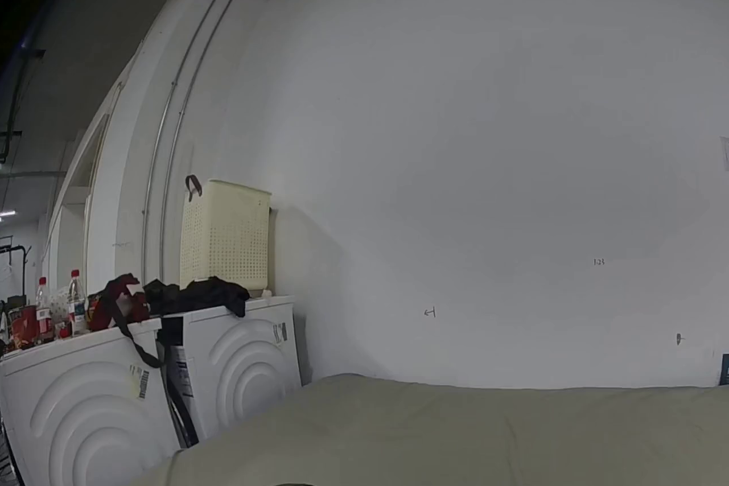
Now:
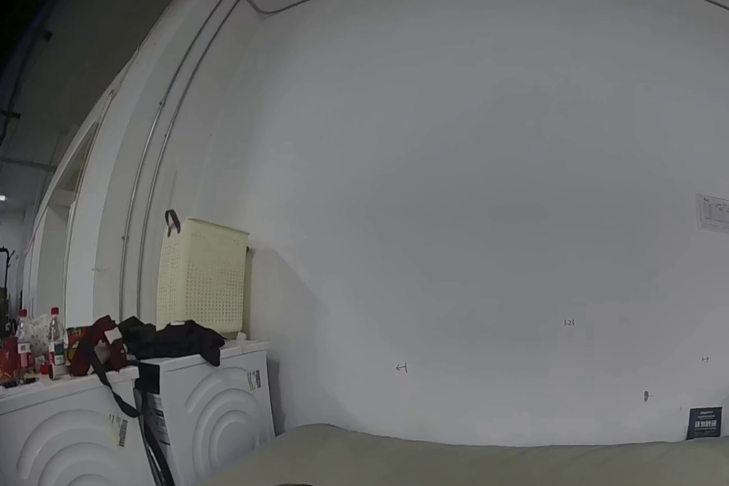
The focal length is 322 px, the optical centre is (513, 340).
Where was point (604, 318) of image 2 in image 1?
[634, 258]
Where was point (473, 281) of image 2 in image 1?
[500, 222]
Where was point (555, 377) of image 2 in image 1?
[585, 317]
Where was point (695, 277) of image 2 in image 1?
[724, 219]
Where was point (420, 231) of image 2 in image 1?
[445, 176]
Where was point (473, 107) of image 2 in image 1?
[492, 56]
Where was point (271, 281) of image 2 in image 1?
[295, 237]
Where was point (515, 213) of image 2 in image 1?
[540, 154]
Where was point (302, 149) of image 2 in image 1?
[321, 109]
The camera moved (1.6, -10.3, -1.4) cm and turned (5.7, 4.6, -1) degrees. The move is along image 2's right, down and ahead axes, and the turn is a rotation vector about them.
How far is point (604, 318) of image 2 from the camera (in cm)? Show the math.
Same point in image 1: (634, 258)
Lens distortion: too large to triangulate
Depth ≈ 120.4 cm
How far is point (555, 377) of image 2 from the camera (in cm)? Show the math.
Same point in image 1: (585, 317)
Lens distortion: small
Corrected for the turn = (585, 317) rotated by (-5.7, -4.6, 1) degrees = (558, 350)
Disparity in y = 350 − 377 = -27 px
Pixels from centre = 350 − 340 = 10 px
Depth = (focal length × move down − pixels from centre × move ahead) / disparity = (322 × (-10.3) − 10 × (-1.4)) / (-27) = (-3316.6 − (-14)) / (-27) = -3302.6 / (-27) = 122.3 cm
